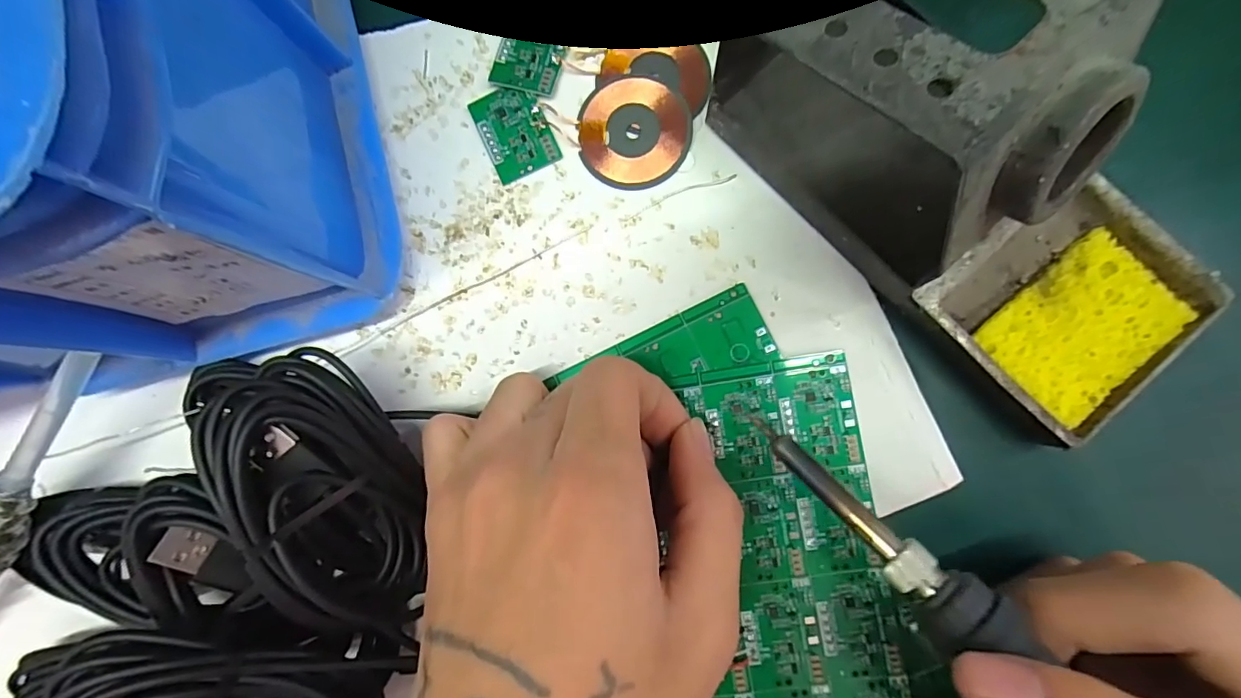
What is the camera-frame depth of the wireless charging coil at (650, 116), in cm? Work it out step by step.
Opposite edges: (578, 132), (692, 132)
Real span parallel to the image plane ≈ 4.2 cm
Span in pixels = 692 − 578 = 114 px
Focal length ≈ 530 px
Depth = focal length × real span / span in pixels = 530 × 4.2 / 114 = 19.5 cm
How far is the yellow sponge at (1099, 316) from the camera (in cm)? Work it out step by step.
Opposite edges: (1019, 387), (1149, 268)
Real span parallel to the image plane ≈ 5.6 cm
Span in pixels = √((1149 − 1019)² + (387 − 268)²) = 176 px
Depth = focal length × real span / span in pixels = 530 × 5.6 / 176 = 16.9 cm
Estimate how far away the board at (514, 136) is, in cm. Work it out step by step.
Opposite edges: (496, 89), (534, 172)
Real span parallel to the image plane ≈ 3.4 cm
Span in pixels = √((534 − 496)² + (172 − 89)²) = 91 px
Depth = focal length × real span / span in pixels = 530 × 3.4 / 91 = 19.8 cm
